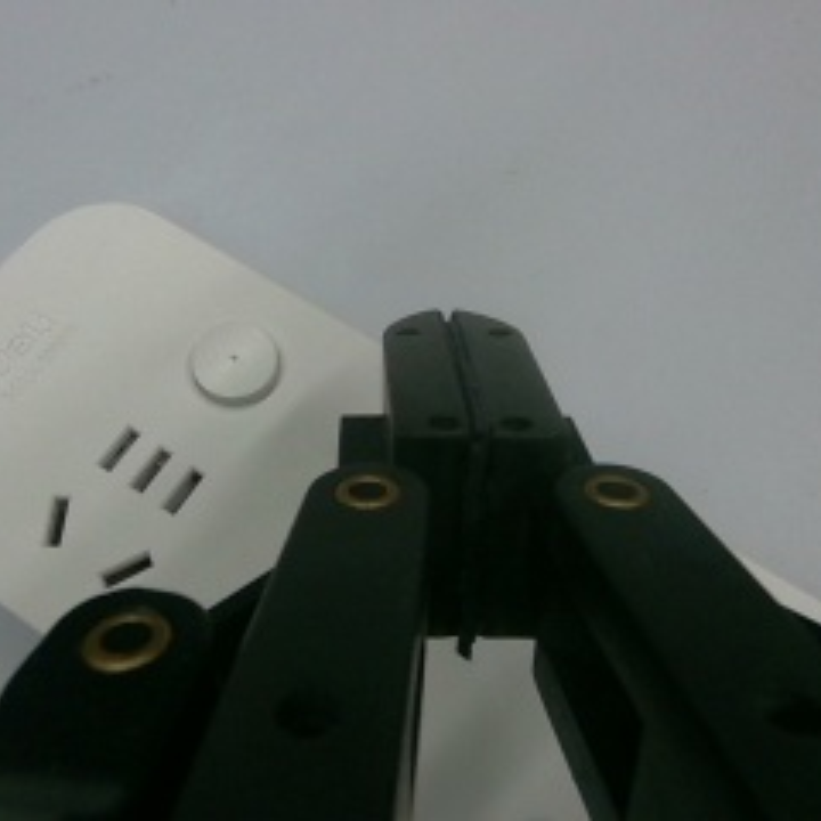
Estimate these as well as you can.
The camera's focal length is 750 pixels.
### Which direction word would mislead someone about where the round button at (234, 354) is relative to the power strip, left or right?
left

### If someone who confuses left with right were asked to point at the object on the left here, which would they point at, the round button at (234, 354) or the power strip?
the round button

